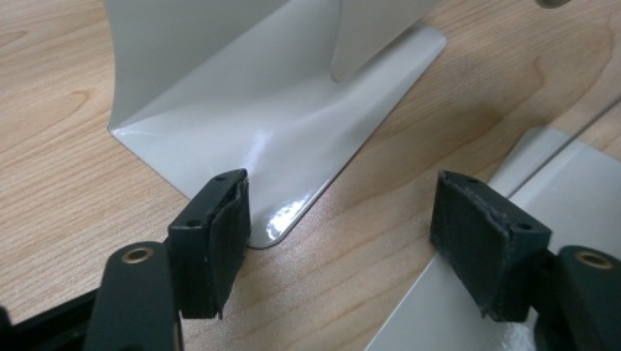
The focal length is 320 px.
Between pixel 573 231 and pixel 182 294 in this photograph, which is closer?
pixel 182 294

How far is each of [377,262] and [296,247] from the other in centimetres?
2.6

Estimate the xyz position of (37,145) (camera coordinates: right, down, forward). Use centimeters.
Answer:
(-10.9, -1.2, 12.6)

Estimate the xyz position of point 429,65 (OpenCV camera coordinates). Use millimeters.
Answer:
(56, -51, 147)

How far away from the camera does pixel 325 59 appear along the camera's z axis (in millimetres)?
148

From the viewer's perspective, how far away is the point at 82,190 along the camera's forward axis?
0.12 metres

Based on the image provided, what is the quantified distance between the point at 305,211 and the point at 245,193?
1.20 inches

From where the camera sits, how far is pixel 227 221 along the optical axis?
0.237 feet

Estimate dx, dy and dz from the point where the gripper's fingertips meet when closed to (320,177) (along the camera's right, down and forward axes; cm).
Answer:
(-0.7, -0.6, 0.4)

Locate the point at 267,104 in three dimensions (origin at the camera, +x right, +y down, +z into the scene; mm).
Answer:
(-18, -30, 135)

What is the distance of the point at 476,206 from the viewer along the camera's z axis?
0.242 feet

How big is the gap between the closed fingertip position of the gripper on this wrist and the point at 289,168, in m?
0.02

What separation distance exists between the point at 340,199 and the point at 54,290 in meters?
0.10

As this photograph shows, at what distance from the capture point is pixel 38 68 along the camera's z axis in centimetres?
15.0

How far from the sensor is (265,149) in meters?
0.12

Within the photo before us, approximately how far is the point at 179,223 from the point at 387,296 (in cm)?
6.5

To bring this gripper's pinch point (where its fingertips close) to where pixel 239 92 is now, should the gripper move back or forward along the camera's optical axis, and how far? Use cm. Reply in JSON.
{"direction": "forward", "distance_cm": 2.6}

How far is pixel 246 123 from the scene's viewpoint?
130mm

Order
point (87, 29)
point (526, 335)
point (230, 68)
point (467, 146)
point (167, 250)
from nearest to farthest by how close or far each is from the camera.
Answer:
point (167, 250) < point (526, 335) < point (467, 146) < point (230, 68) < point (87, 29)

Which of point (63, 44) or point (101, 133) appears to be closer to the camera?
point (101, 133)

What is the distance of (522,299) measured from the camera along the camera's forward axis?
6.7cm

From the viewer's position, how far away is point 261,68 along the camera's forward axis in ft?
0.47

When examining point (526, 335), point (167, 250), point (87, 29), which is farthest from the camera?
point (87, 29)

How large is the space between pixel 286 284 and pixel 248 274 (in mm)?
12

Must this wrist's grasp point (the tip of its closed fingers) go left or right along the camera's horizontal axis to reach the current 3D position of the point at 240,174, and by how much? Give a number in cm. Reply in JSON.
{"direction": "left", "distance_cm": 2.9}

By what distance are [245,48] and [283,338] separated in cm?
12.0
